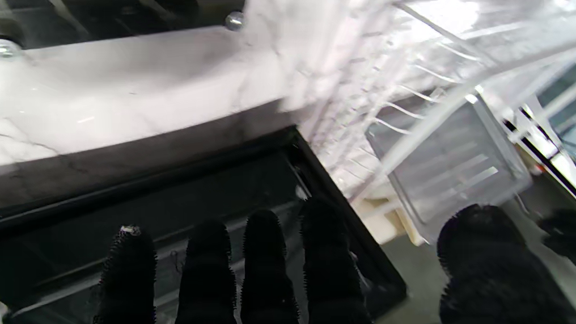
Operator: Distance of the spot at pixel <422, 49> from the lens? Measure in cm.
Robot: 35.1 cm.
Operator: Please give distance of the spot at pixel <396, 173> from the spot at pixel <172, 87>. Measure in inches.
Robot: Just about 10.9 in.
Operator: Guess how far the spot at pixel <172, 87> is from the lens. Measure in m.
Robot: About 0.212 m.
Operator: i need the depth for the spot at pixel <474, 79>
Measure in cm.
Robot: 20.5 cm.
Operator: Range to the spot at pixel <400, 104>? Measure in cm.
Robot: The camera is 44.2 cm from the spot at pixel <400, 104>.
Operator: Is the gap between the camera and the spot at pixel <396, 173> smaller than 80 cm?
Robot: yes
